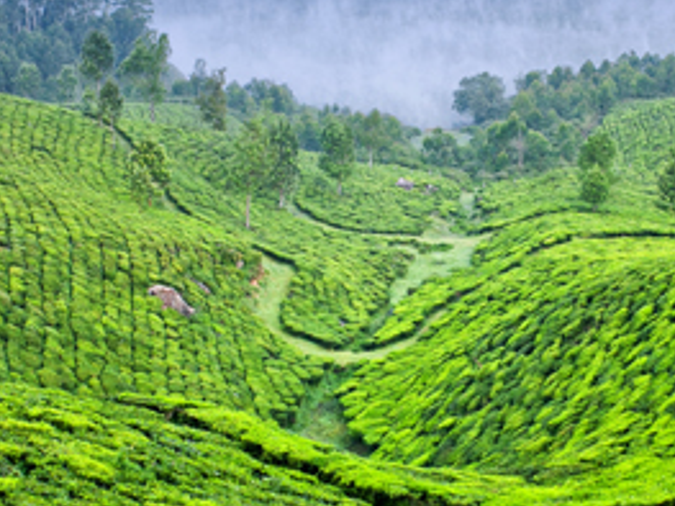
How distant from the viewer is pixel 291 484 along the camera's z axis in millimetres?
40205

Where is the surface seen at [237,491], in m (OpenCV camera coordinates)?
(-4.14, 10.36, 37.38)

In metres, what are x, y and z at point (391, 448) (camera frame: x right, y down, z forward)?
(4.37, 15.05, 64.35)

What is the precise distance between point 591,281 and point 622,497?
4091 centimetres

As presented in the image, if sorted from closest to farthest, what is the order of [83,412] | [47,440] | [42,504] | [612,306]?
[42,504] → [47,440] → [83,412] → [612,306]

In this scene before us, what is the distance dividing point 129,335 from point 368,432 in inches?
946

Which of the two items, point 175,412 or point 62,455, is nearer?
point 62,455

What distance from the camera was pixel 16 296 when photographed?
77.3 metres

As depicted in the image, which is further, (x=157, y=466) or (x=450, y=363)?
(x=450, y=363)

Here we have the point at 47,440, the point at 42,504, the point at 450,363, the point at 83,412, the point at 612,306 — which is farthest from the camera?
the point at 450,363

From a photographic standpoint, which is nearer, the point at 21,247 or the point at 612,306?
the point at 612,306

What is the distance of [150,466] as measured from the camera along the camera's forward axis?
37569mm

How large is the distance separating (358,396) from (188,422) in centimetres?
3297

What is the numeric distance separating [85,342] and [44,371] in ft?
20.6

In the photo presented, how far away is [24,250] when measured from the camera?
85585mm

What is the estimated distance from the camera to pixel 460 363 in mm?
73470

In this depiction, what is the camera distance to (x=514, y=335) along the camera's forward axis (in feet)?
237

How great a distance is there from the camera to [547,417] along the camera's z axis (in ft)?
179

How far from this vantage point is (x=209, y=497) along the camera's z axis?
35818 millimetres

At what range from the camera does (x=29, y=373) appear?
223ft

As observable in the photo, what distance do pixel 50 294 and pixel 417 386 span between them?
1346 inches

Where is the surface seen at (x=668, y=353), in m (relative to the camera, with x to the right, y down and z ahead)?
(21.09, 6.42, 50.26)

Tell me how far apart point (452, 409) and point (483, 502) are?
2594 cm
